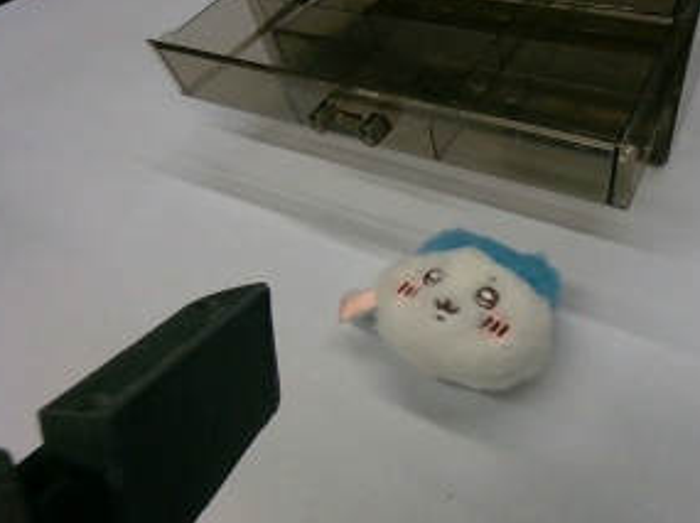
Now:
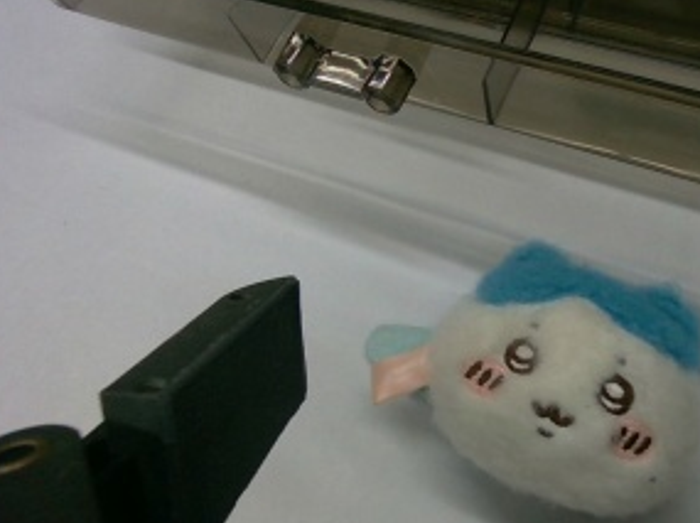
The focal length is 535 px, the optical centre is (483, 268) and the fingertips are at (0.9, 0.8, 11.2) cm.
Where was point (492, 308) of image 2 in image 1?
[421, 256]
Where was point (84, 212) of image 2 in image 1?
[165, 221]
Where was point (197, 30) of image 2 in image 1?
[267, 106]
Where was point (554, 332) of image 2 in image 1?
[454, 262]
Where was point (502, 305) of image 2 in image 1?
[427, 254]
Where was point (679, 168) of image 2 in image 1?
[548, 184]
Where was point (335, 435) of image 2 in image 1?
[310, 355]
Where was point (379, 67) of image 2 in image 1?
[369, 119]
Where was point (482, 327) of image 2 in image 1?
[412, 265]
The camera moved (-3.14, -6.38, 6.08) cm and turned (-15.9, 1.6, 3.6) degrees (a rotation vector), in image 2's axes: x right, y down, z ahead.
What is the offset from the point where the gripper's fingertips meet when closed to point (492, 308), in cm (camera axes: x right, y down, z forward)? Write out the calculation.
Same point in image 1: (421, 256)
Lens distortion: small
Without the rotation = (421, 256) rotated by (15.9, -1.6, -3.6) degrees = (397, 107)
Shift in y = 107 - 308 = -201 px
Pixels from centre = 107 - 268 = -161 px
Depth = (focal length * move down - pixels from centre * move ahead) / shift = (535 * (-6.38) - (-161) * 6.08) / (-201) = (-3413.3 - (-978.88)) / (-201) = -2434.42 / (-201) = 12.1 cm
Right of the camera = (x - centre x) * depth / focal length = (492 - 483) * 12.1 / 535 = 0.2 cm
Down from the camera = (y - centre y) * depth / focal length = (308 - 268) * 12.1 / 535 = 0.9 cm
From the fingertips = (right, down, depth) - fingertips = (0.2, 0.9, 12.1) - (0.9, 0.8, 11.2) = (-0.7, 0.1, 0.9) cm
Between the fingers? maybe
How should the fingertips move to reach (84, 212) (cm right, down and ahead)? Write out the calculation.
Same point in image 1: (165, 221)
Lens distortion: small
Without the rotation = (165, 221) rotated by (15.9, -1.6, -3.6) degrees = (117, 84)
Shift in y = 84 - 212 = -128 px
Pixels from centre = 84 - 268 = -184 px
Depth = (focal length * move down - pixels from centre * move ahead) / shift = (535 * (-6.38) - (-184) * 6.08) / (-128) = (-3413.3 - (-1118.72)) / (-128) = -2294.58 / (-128) = 17.9 cm
Right of the camera: about -13.5 cm
Down from the camera: about -1.9 cm
From the fingertips = (right, down, depth) - fingertips = (-13.5, -1.9, 17.9) - (0.9, 0.8, 11.2) = (-14.4, -2.7, 6.7) cm
Between the fingers? no
